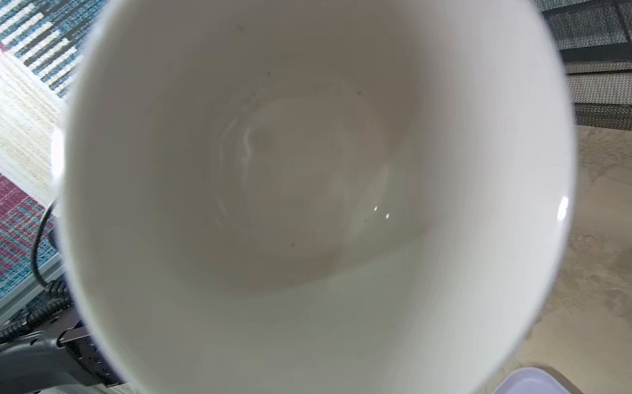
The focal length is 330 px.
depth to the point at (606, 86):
478 mm
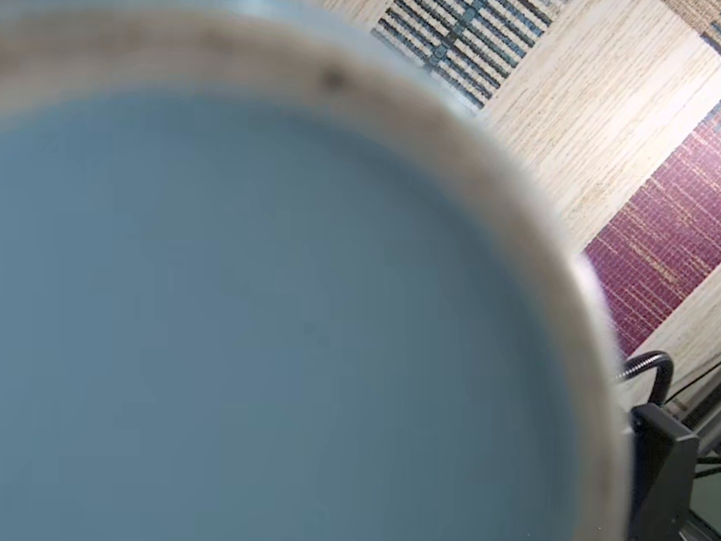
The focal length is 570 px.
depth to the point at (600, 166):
778 mm
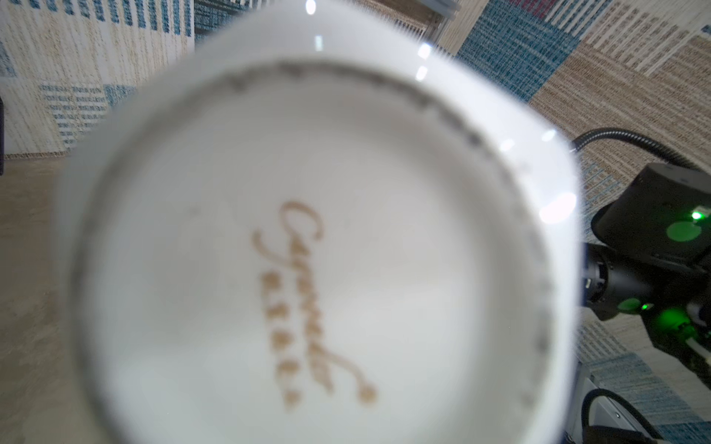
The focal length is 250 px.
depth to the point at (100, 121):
416 mm
